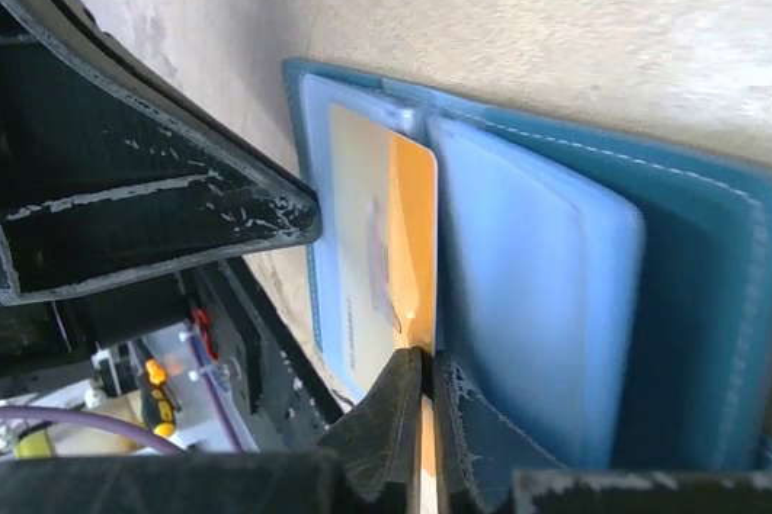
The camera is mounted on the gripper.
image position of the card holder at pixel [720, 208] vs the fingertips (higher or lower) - higher
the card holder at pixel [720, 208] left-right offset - 1.6in to the right
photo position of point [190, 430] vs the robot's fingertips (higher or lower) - lower
